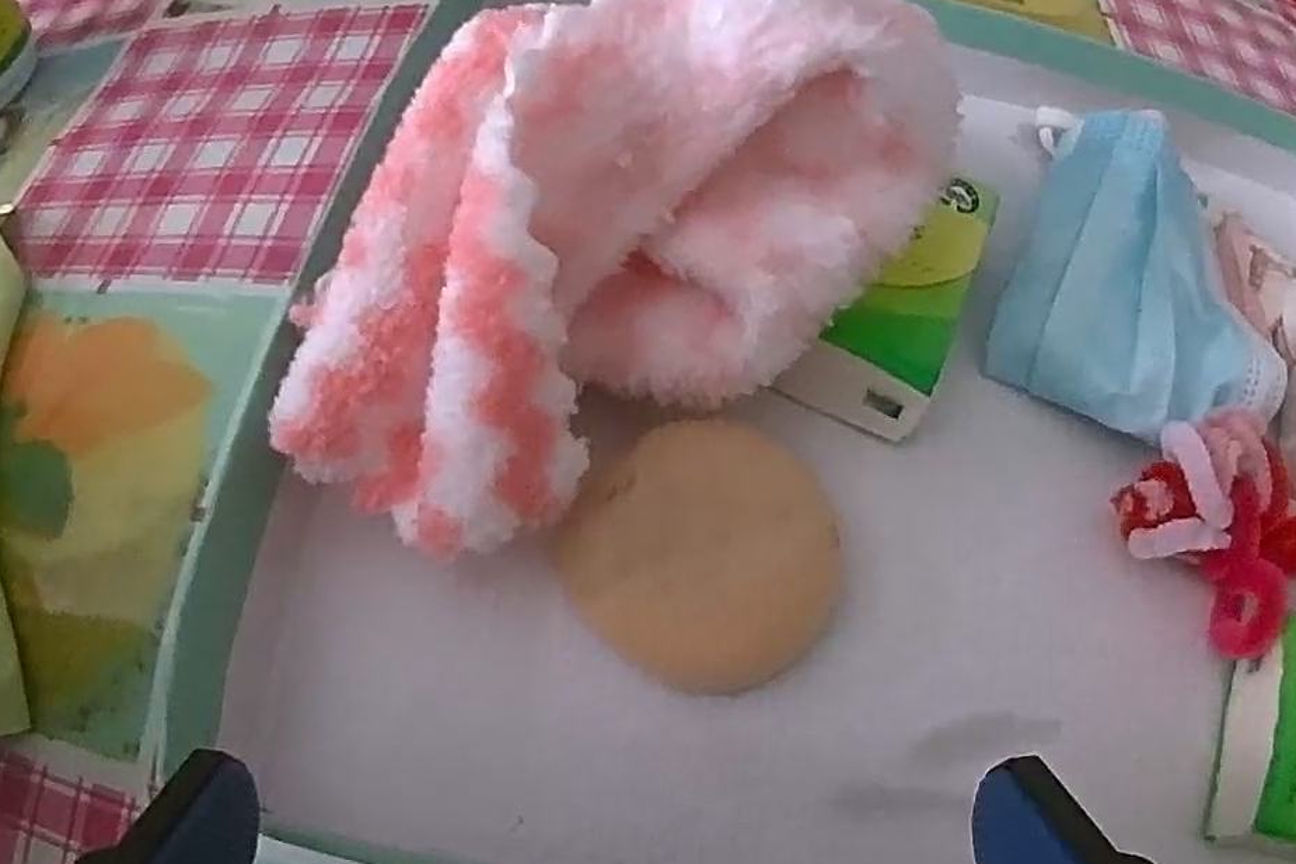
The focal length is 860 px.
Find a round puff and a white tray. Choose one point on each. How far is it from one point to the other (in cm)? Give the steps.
Round puff: pixel (699, 556), depth: about 14.7 cm
White tray: pixel (454, 752), depth: about 15.0 cm
Offset across the image: about 5.7 cm
Depth offset = 15.0 - 14.7 = 0.3 cm
Straight-line distance = sqrt(offset across the image^2 + depth offset^2) = sqrt(5.7^2 + 0.3^2) = 5.7 cm
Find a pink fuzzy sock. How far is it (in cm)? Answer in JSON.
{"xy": [622, 248], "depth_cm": 13.7}
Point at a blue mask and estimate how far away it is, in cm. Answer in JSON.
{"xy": [1113, 276], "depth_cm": 16.1}
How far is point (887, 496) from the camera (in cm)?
16.9
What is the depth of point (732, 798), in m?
0.146
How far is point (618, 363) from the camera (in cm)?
15.1
